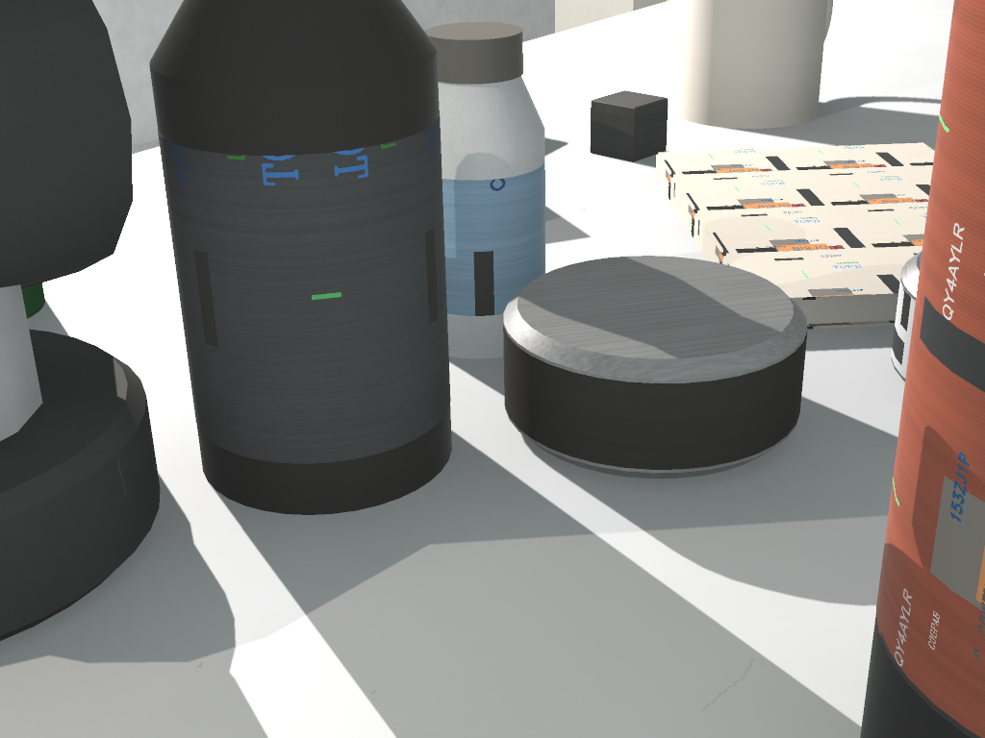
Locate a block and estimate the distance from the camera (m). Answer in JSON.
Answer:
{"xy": [628, 126], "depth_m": 0.610}

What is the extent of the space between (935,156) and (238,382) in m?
0.186

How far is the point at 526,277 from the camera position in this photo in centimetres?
40.8

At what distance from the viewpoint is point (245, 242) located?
0.299m

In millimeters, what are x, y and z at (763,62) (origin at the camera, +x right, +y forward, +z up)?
(138, 655, 156)

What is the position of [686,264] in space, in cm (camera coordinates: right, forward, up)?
(5.9, 38.8, 3.2)

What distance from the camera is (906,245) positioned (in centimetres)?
46.8

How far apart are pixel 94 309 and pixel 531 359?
7.58 inches

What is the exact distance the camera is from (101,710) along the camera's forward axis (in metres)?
0.261

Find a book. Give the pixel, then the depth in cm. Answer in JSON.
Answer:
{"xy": [809, 220], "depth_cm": 49.6}

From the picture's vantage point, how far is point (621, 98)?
2.042ft

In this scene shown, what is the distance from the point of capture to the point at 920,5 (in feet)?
3.281

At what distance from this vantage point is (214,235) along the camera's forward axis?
30.1cm

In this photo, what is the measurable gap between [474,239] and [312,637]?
6.11 inches

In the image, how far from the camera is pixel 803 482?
0.338m

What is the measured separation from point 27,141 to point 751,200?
32.6cm

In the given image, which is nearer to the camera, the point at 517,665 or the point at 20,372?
the point at 517,665

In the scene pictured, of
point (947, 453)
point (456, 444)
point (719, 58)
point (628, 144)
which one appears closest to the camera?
point (947, 453)

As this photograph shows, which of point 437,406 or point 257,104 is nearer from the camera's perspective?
point 257,104
